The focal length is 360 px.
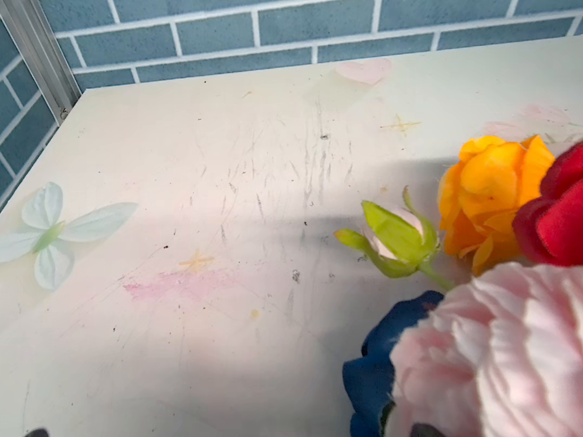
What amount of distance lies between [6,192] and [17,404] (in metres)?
0.280

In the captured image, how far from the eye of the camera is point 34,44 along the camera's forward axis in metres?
0.383

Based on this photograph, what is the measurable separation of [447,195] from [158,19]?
1.144ft

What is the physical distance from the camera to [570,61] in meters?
0.372

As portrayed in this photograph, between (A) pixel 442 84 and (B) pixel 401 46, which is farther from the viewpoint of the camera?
(B) pixel 401 46

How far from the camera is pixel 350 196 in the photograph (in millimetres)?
268

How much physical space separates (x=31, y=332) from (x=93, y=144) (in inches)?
7.53

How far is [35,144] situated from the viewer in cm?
40.7

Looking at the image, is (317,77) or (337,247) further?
(317,77)

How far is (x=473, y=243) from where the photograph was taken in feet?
0.646

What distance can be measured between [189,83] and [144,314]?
279mm

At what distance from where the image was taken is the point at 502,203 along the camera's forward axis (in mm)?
181

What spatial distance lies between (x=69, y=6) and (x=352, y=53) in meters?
0.315

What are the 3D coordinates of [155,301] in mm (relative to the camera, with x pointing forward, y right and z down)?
(214, -86, 49)

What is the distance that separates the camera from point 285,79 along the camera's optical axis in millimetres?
393

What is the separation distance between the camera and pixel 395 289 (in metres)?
0.217

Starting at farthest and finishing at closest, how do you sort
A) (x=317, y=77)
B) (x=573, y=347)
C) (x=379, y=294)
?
1. (x=317, y=77)
2. (x=379, y=294)
3. (x=573, y=347)

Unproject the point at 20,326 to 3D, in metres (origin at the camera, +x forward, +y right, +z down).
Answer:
(0.204, -0.175, 0.064)

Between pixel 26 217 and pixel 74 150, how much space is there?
86 mm

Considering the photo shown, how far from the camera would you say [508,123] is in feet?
1.040

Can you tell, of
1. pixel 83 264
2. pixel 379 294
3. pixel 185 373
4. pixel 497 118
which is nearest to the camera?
pixel 185 373

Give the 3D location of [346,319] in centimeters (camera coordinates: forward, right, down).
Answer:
(20.4, 2.8, 5.2)

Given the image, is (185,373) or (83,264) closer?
(185,373)
